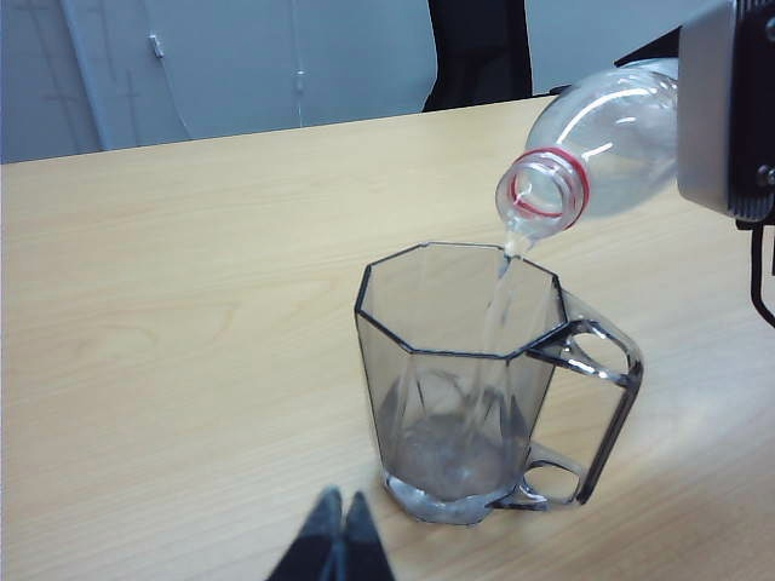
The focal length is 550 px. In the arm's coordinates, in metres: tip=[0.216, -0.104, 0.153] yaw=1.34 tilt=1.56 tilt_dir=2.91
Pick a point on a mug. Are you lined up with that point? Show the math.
Mug: at (466, 329)
Going straight down, the gripper lands: below the image
Error right in the image ≈ 0.038 m
Error up in the image ≈ 0.149 m
Image right, in the arm's axes = (cos(yaw), sin(yaw)) = (cos(1.34), sin(1.34)) = (0.229, 0.973)
Image up, in the arm's axes = (-sin(yaw), cos(yaw)) = (-0.973, 0.229)
Move = error right × image right + error up × image up = 0.038 × (0.229, 0.973) + 0.149 × (-0.973, 0.229) = (-0.136, 0.071) m
Goal = tip + move = (0.216, -0.104) + (-0.136, 0.071) = (0.080, -0.033) m
Length of the move = √((-0.136)² + 0.071²) = 0.153 m
Lined up (within 0.02 m)? 0.153 ≥ 0.02, so no
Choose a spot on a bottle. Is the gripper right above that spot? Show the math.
Bottle: at (598, 154)
Going straight down, the gripper lands: below the image
Error right in the image ≈ 0.084 m
Error up in the image ≈ 0.144 m
Image right, in the arm's axes = (cos(yaw), sin(yaw)) = (cos(1.34), sin(1.34)) = (0.229, 0.973)
Image up, in the arm's axes = (-sin(yaw), cos(yaw)) = (-0.973, 0.229)
Move = error right × image right + error up × image up = 0.084 × (0.229, 0.973) + 0.144 × (-0.973, 0.229) = (-0.121, 0.115) m
Goal = tip + move = (0.216, -0.104) + (-0.121, 0.115) = (0.095, 0.011) m
Length of the move = √((-0.121)² + 0.115²) = 0.167 m
Lined up (within 0.02 m)? 0.167 ≥ 0.02, so no
